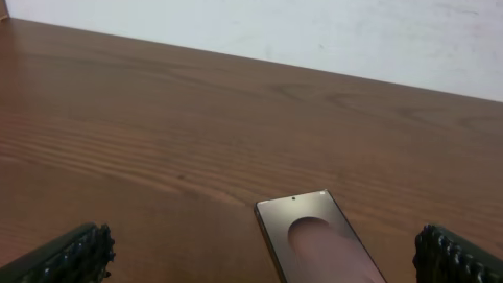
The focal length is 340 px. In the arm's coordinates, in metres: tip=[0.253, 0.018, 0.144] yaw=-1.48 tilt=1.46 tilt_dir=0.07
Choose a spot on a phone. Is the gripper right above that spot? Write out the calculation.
Phone: at (332, 279)
Going straight down, the gripper lands: below the image
Offset right in the image ~ 0.072 m
Offset up in the image ~ 0.089 m
Image right, in the arm's axes = (cos(yaw), sin(yaw)) = (cos(-1.48), sin(-1.48)) = (0.091, -0.996)
Image up, in the arm's axes = (-sin(yaw), cos(yaw)) = (0.996, 0.091)
Move = offset right * image right + offset up * image up = 0.072 * (0.091, -0.996) + 0.089 * (0.996, 0.091) = (0.095, -0.064) m
New position = tip + move = (0.253, 0.018) + (0.095, -0.064) = (0.348, -0.046) m
Distance to move = sqrt(0.095**2 + (-0.064)**2) = 0.115 m
Lined up (within 0.02 m)? 0.115 >= 0.02, so no
